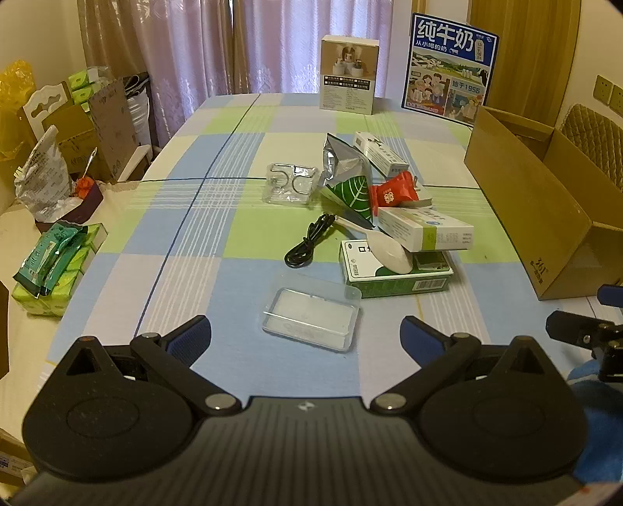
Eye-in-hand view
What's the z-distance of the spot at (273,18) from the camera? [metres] 1.130 m
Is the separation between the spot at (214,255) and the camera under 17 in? yes
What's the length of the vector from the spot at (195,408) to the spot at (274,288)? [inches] 9.4 in
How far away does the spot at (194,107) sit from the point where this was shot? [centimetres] 142.8 cm
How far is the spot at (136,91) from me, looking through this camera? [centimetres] 110.6 cm
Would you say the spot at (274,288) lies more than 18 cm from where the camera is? yes
